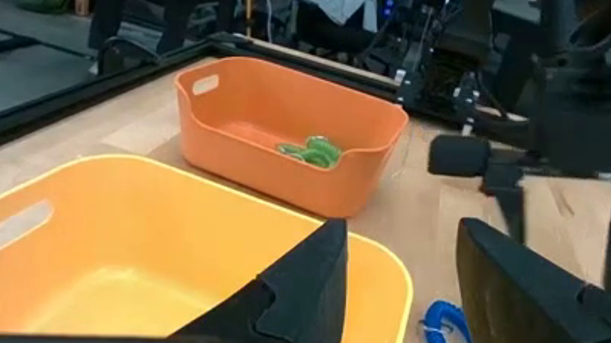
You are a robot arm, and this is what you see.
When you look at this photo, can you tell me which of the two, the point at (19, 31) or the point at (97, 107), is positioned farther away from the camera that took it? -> point at (19, 31)
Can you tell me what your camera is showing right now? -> Two plastic bins, one yellow and one orange with something green inside, sit on a wooden table, with dark gripper fingers in the foreground and other equipment around them.
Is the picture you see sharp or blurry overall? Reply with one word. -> Blurry
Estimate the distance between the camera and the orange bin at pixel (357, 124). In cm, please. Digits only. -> 53.8
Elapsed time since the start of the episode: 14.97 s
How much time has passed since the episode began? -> 14.97 s have passed since the episode began.
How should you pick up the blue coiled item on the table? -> Close your fingers gently around the coil and lift it slowly so it doesn't snag or stretch.
